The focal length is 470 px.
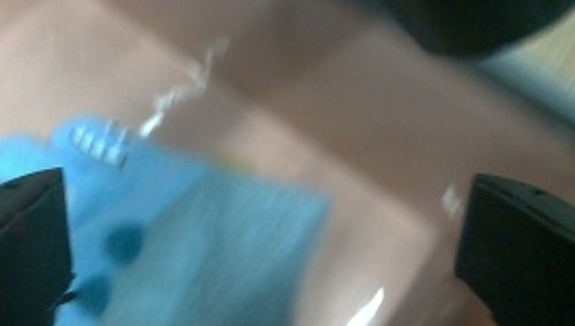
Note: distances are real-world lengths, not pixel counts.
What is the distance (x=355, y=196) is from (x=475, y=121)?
0.211 ft

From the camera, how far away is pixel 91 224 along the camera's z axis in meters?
0.15

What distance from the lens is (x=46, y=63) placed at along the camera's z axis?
0.637ft

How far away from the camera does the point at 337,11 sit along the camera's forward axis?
13.6 cm

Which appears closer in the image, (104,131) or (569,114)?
(569,114)

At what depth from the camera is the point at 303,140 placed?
195 millimetres

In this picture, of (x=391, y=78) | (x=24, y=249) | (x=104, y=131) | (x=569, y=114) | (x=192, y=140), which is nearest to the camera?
(x=24, y=249)

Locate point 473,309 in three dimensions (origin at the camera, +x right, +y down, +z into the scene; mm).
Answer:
(68, 55, 181)

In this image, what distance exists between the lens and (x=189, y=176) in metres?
0.16

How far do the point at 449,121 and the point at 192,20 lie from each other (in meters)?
0.10

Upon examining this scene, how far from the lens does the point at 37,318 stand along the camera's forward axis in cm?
7.7

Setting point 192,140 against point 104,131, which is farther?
point 192,140

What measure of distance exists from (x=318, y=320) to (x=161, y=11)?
0.445 feet

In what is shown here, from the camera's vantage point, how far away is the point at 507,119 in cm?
13.2

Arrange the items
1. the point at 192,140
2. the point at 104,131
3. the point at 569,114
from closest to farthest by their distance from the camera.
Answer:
1. the point at 569,114
2. the point at 104,131
3. the point at 192,140

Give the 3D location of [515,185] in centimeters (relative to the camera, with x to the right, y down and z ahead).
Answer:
(4.2, 0.4, 9.4)

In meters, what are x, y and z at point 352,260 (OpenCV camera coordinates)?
(0.025, 0.038, 0.184)

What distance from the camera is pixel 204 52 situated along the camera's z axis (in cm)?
19.0

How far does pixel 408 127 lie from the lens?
15.6 centimetres

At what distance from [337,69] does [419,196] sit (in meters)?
0.06

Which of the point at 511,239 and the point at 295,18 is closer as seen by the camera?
the point at 511,239

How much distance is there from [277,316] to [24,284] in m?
0.09

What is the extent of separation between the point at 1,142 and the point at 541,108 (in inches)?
6.84
